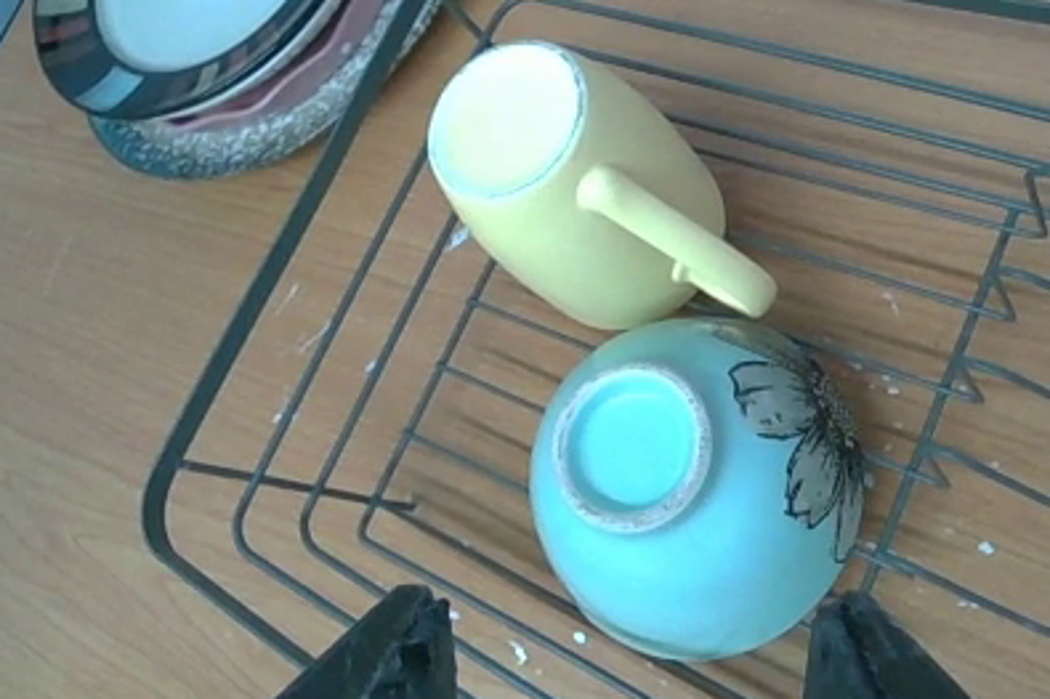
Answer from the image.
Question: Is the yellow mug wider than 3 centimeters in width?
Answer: yes

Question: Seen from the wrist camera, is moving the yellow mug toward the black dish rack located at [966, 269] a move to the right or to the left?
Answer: right

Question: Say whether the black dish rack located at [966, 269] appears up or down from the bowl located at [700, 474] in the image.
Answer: up

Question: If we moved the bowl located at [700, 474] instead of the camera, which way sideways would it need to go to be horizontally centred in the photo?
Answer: left

